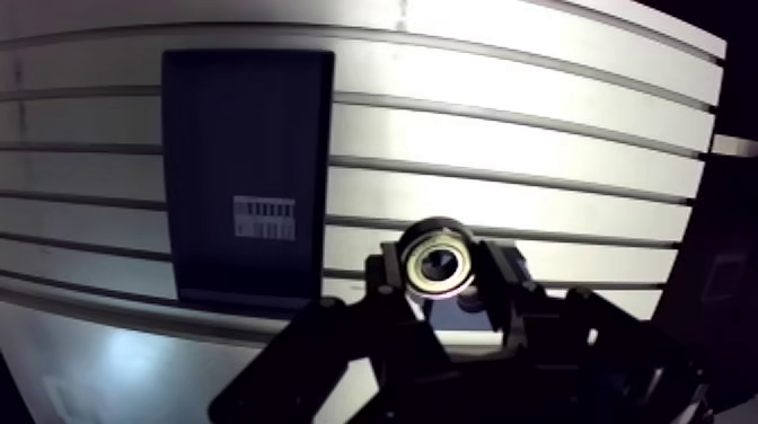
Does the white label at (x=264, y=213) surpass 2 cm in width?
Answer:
Yes.
